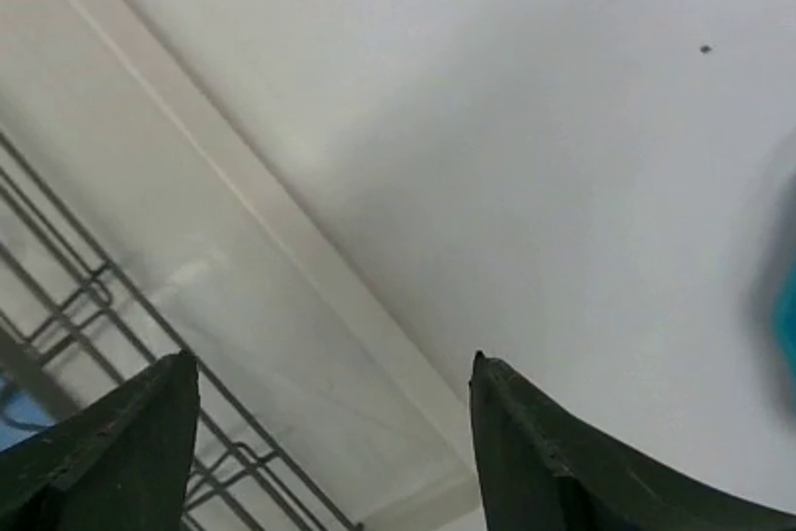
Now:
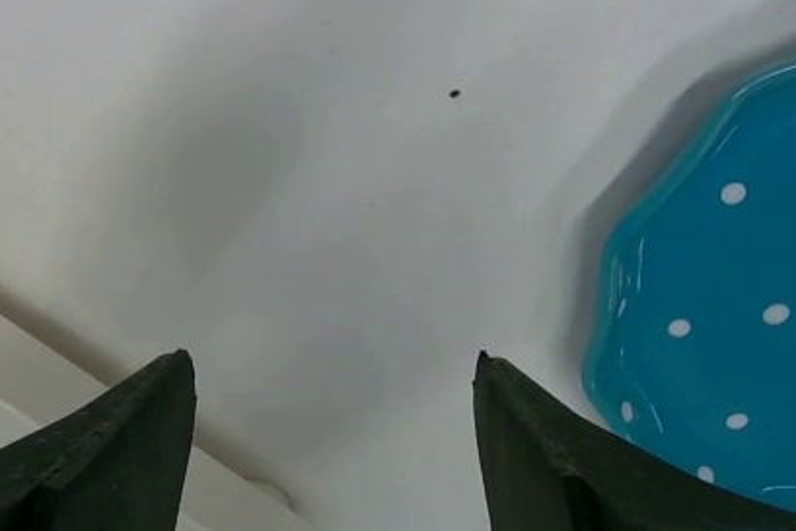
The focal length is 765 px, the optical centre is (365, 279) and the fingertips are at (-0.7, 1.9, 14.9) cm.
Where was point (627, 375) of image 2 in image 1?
out of view
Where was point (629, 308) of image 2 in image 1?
out of view
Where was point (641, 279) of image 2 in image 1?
out of view
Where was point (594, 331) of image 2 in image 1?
[790, 277]
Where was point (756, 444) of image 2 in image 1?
out of view
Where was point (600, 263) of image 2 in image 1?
out of view
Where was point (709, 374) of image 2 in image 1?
out of view
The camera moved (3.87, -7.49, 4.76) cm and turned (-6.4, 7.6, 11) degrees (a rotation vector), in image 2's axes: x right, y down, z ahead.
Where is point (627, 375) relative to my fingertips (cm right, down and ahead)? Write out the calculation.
In image 1: out of view, so can't triangulate
Depth by eye ≈ 25.1 cm
Right of the camera = (x - centre x) * depth / focal length = (627 - 365) * 25.1 / 765 = 8.6 cm
Down from the camera = (y - centre y) * depth / focal length = (375 - 279) * 25.1 / 765 = 3.1 cm
Offset = (right, down, depth) - fingertips = (8.6, 3.1, 25.1) - (-0.7, 1.9, 14.9) = (9.3, 1.2, 10.2) cm
Would the fingertips close on that exact spot? no
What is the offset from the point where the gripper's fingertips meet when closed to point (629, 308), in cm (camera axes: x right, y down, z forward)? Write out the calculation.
In image 1: out of view, so can't triangulate
Depth by eye ≈ 23.9 cm
Right of the camera = (x - centre x) * depth / focal length = (629 - 365) * 23.9 / 765 = 8.2 cm
Down from the camera = (y - centre y) * depth / focal length = (308 - 279) * 23.9 / 765 = 0.9 cm
Offset = (right, down, depth) - fingertips = (8.2, 0.9, 23.9) - (-0.7, 1.9, 14.9) = (8.9, -1.0, 9.0) cm
Would the fingertips close on that exact spot? no
